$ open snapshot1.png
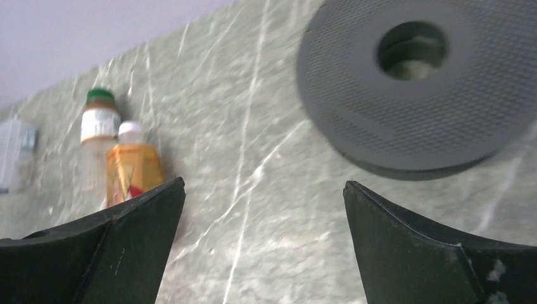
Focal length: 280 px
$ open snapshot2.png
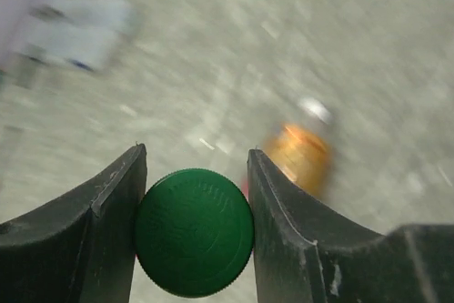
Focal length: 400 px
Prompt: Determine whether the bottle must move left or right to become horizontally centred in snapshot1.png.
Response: Right

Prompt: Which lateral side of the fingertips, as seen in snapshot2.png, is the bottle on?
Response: Right

